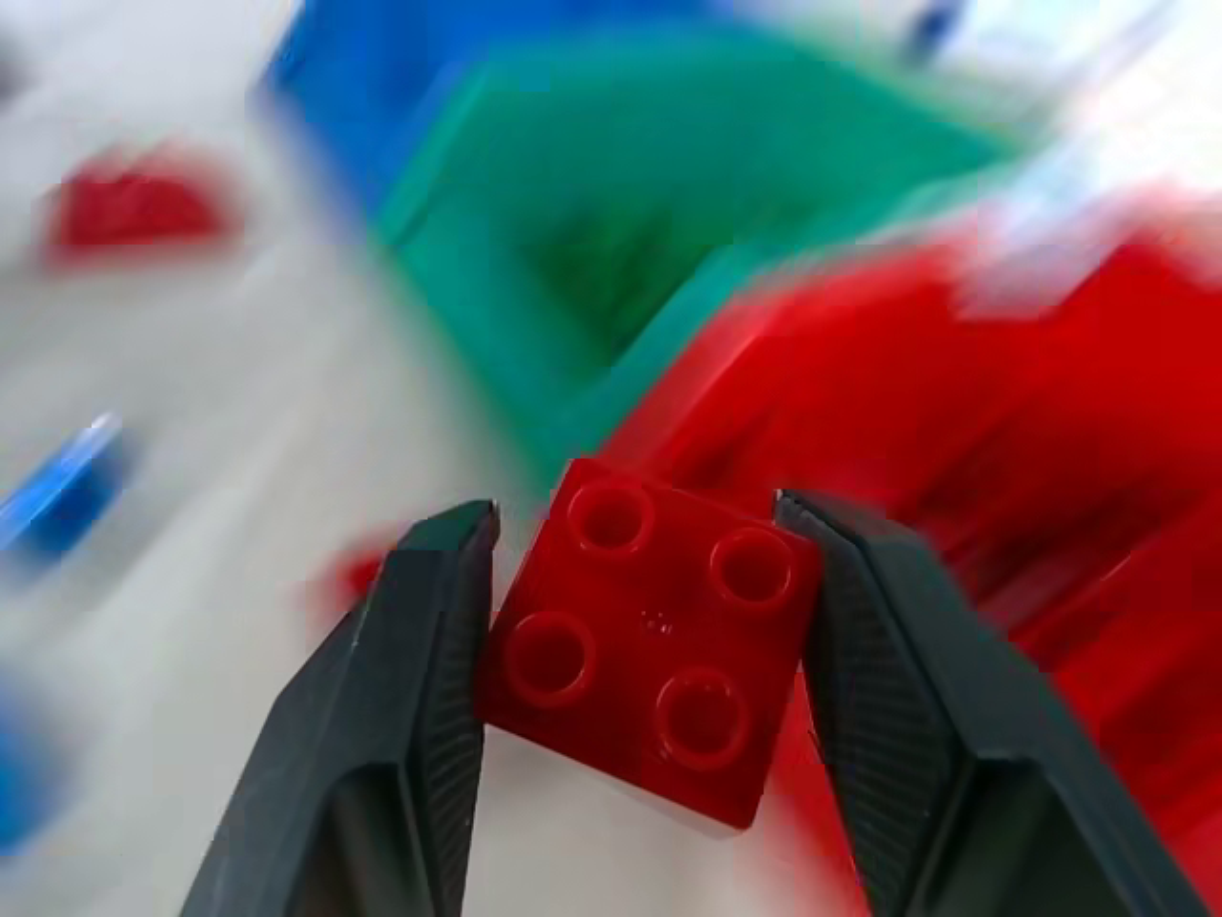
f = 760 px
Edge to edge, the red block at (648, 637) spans 3 cm.
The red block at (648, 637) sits 8 cm from the camera.
